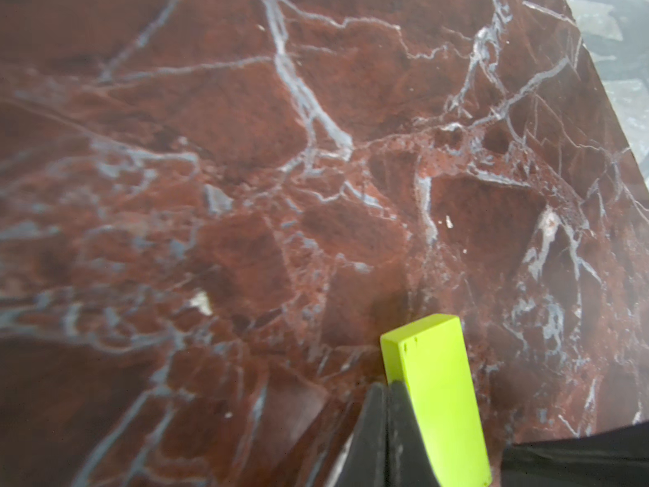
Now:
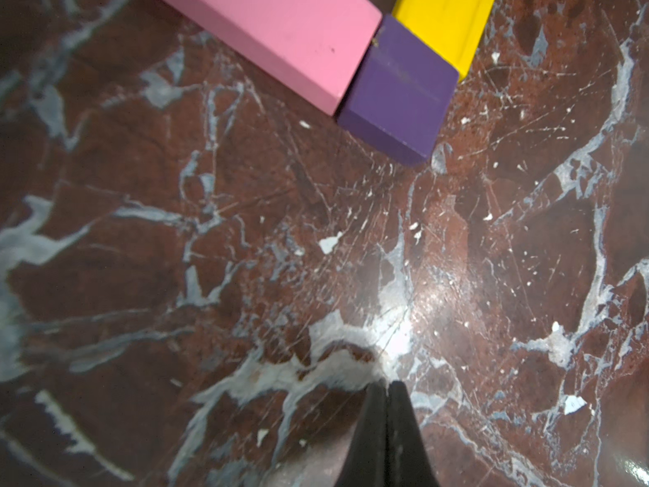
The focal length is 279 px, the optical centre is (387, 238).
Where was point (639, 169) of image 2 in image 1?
out of view
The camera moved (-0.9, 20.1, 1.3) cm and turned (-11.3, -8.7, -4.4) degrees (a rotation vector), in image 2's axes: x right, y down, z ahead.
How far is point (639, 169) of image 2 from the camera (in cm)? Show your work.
In image 1: out of view, so can't triangulate
Estimated depth: about 15.7 cm
